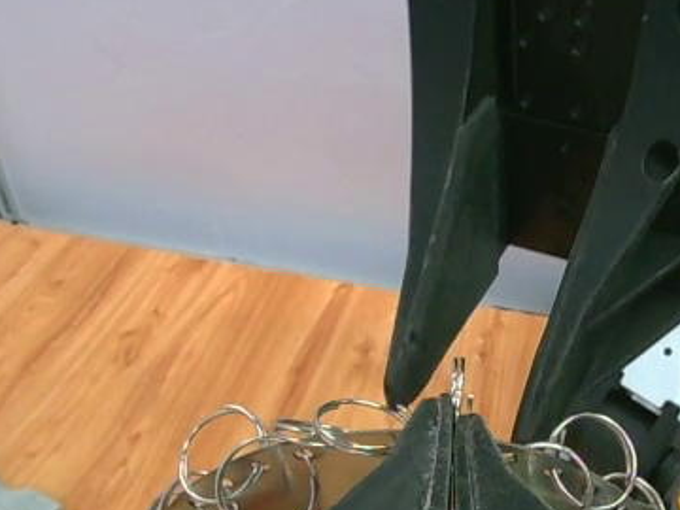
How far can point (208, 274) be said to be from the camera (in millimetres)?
863

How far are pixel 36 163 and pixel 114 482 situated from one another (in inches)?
18.68

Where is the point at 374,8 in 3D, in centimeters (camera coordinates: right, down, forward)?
(3.6, -23.4, 73.2)

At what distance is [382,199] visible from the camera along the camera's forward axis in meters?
0.847

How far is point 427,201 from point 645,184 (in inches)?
2.23

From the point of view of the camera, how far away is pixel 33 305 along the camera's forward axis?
823mm

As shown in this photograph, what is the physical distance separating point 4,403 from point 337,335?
31.2 centimetres

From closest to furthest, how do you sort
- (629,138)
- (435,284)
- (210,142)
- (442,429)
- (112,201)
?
1. (442,429)
2. (629,138)
3. (435,284)
4. (210,142)
5. (112,201)

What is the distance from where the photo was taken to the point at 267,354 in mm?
755

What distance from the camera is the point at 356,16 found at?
74.1 centimetres

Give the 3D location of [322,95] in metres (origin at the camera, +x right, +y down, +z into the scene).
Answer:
(-0.016, -0.164, 0.798)

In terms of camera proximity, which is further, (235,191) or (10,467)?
(235,191)

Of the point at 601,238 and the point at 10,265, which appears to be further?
the point at 10,265

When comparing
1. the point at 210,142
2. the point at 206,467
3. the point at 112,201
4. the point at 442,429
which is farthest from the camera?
the point at 112,201

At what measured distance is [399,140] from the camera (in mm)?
801

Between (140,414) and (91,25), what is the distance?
41.2cm

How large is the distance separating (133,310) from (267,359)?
16.4 centimetres

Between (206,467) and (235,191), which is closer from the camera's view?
(206,467)

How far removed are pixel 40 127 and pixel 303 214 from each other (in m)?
0.318

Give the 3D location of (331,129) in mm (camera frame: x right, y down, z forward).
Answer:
(-6, -133, 818)

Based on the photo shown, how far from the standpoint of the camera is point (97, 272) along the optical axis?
2.849ft

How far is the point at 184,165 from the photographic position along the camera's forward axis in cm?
90.1

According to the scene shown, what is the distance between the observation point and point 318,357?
75.0cm
